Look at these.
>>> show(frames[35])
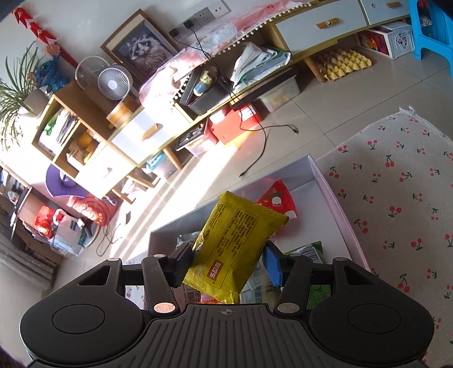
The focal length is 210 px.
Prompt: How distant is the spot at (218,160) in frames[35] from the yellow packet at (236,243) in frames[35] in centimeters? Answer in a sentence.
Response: The direct distance between the yellow packet at (236,243) in frames[35] and the spot at (218,160) in frames[35] works out to 87.5 cm.

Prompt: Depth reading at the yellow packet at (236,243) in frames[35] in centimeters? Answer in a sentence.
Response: From where the picture was taken, the yellow packet at (236,243) in frames[35] is about 12.8 cm away.

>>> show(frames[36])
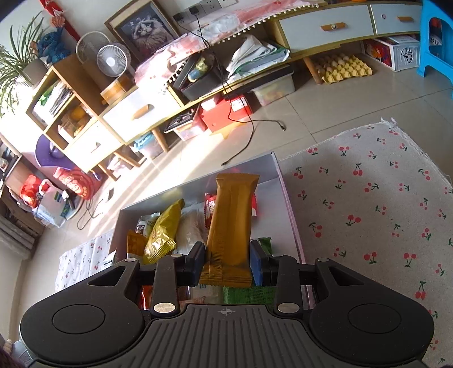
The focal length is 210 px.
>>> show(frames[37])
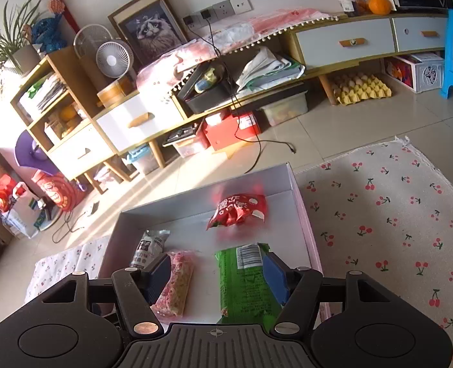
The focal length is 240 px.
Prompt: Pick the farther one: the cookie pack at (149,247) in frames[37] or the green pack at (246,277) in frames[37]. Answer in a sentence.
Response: Of the cookie pack at (149,247) in frames[37] and the green pack at (246,277) in frames[37], the one sitting further away is the cookie pack.

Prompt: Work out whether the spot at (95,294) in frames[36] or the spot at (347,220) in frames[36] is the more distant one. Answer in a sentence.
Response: Comparing how far the spot at (95,294) in frames[36] and the spot at (347,220) in frames[36] are from the camera, the farther is the spot at (347,220) in frames[36].

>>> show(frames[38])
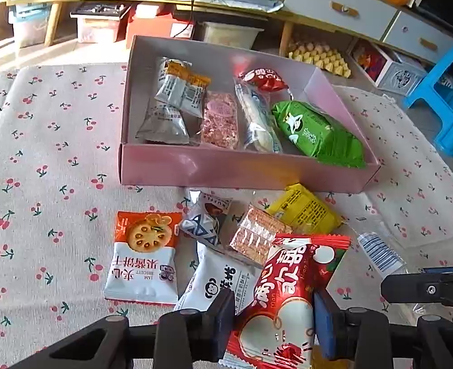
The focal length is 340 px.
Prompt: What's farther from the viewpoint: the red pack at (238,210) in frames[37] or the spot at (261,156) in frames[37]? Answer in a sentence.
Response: Out of the red pack at (238,210) in frames[37] and the spot at (261,156) in frames[37], the one further from the camera is the spot at (261,156) in frames[37].

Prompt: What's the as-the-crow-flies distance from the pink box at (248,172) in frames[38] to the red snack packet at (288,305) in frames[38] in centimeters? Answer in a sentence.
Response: A string stretched from the pink box at (248,172) in frames[38] to the red snack packet at (288,305) in frames[38] would measure 16.7 cm.

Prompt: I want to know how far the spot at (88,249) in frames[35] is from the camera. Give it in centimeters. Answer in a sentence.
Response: Seen from the camera, the spot at (88,249) in frames[35] lies at a depth of 139.0 cm.

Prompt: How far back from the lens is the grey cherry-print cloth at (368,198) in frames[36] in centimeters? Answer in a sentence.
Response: The grey cherry-print cloth at (368,198) in frames[36] is at a depth of 19.2 cm.

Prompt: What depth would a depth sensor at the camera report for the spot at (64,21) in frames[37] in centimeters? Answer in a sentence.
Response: The spot at (64,21) in frames[37] sits 81.0 cm from the camera.

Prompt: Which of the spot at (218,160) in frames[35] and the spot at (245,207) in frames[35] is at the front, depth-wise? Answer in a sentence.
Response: Measured from the camera, the closer of the spot at (218,160) in frames[35] and the spot at (245,207) in frames[35] is the spot at (245,207) in frames[35].

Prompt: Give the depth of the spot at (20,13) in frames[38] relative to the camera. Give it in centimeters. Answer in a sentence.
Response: From the lens, the spot at (20,13) in frames[38] is about 85.5 cm away.

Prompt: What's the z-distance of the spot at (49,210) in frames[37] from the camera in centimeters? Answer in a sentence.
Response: The estimated depth of the spot at (49,210) in frames[37] from the camera is 136.6 cm.

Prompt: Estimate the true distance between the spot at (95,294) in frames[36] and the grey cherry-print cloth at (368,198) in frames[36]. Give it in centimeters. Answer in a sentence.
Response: The straight-line distance between the spot at (95,294) in frames[36] and the grey cherry-print cloth at (368,198) in frames[36] is 24.2 cm.

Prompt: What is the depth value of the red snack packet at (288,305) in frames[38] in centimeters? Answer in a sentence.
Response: The red snack packet at (288,305) in frames[38] has a depth from the camera of 13.3 cm.

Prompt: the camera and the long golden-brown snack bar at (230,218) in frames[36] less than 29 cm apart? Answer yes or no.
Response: yes

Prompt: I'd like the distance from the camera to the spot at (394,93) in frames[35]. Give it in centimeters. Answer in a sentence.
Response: The camera sees the spot at (394,93) in frames[35] at a depth of 58.5 cm.

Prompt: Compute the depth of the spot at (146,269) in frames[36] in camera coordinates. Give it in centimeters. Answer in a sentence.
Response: The distance between the lens and the spot at (146,269) in frames[36] is 8.5 cm.

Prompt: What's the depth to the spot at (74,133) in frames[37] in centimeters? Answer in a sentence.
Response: The estimated depth of the spot at (74,133) in frames[37] from the camera is 96.7 cm.

